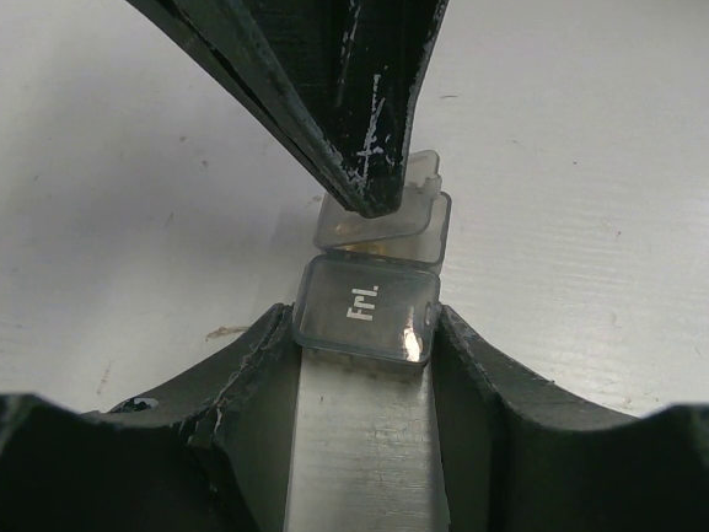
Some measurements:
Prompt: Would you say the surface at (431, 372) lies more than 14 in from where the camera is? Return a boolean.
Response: false

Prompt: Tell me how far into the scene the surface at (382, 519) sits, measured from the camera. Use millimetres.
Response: 131 mm

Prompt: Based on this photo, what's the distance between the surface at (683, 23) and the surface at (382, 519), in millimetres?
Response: 243 mm

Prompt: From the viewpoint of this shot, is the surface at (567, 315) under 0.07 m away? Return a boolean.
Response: false

